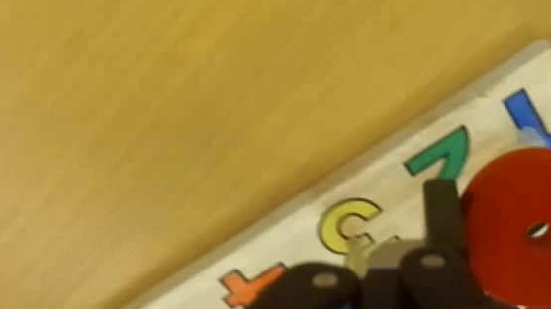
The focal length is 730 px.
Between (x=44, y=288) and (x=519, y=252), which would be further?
(x=44, y=288)

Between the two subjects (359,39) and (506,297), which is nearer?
(506,297)

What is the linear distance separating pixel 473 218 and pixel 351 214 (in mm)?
127

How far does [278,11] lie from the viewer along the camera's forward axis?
26.0cm

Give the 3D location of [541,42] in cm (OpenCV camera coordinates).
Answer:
(10.3, -4.3, 26.8)

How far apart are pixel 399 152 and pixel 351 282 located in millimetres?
161

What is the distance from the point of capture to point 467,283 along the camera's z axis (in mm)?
117

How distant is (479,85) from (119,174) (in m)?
0.140

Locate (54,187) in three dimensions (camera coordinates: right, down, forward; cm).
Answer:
(-7.9, 1.2, 28.6)

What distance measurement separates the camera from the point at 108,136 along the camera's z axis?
0.278m

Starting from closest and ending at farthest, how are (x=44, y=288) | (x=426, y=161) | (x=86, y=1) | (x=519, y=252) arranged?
(x=519, y=252) < (x=86, y=1) < (x=426, y=161) < (x=44, y=288)

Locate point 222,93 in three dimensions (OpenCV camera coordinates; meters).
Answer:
(-0.019, -0.023, 0.273)

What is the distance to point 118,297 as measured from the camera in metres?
0.310

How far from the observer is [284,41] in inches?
10.44

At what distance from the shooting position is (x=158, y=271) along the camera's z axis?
1.006 ft

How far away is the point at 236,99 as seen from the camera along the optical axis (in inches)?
10.79

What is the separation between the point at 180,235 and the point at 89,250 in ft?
0.112

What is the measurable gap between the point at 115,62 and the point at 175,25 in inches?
0.98

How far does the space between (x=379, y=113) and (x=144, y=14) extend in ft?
0.304

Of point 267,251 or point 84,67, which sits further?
point 267,251

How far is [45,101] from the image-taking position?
270mm

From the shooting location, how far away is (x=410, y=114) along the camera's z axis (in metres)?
0.282

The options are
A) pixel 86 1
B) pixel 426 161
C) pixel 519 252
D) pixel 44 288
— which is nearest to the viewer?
pixel 519 252
